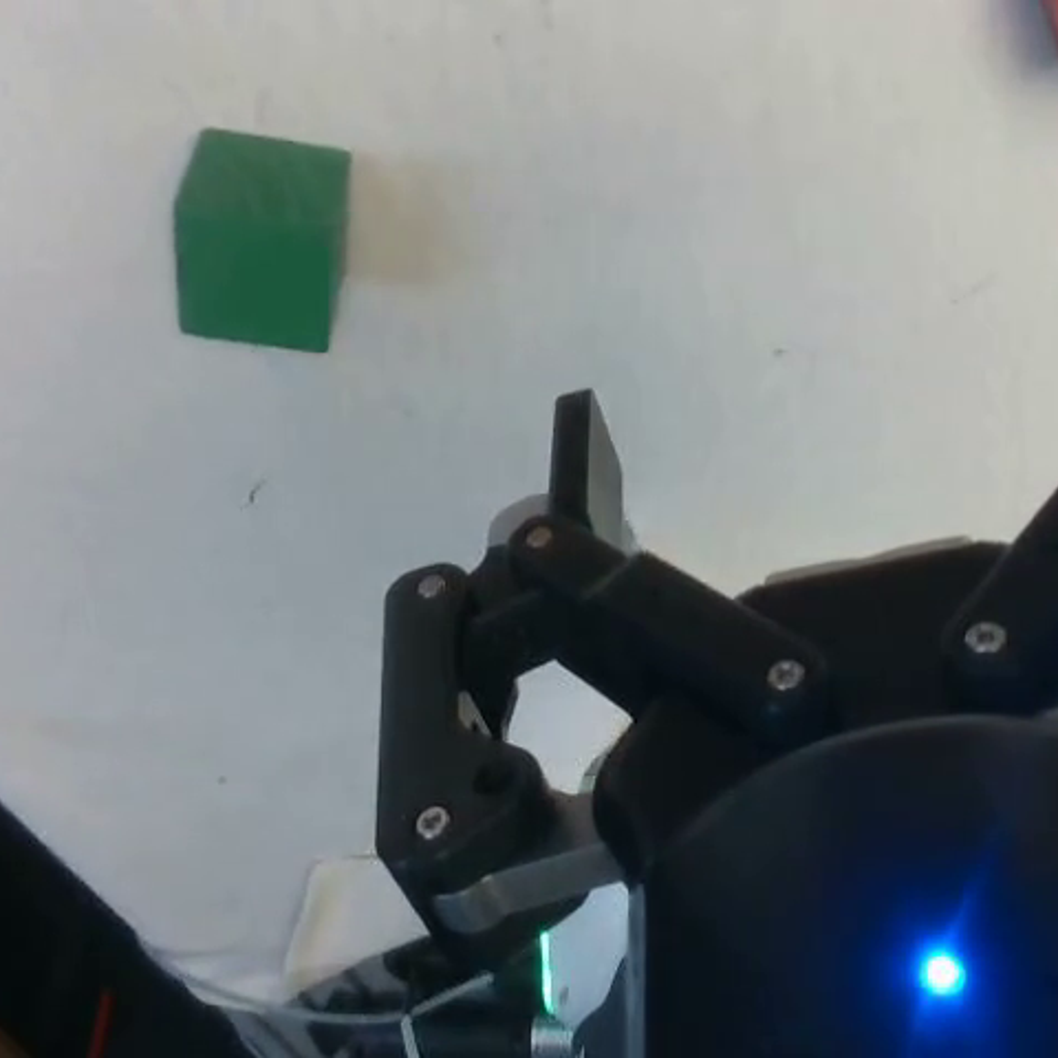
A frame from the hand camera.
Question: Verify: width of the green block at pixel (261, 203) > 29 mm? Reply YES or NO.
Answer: YES

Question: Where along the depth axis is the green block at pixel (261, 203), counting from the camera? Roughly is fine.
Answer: ~17 in

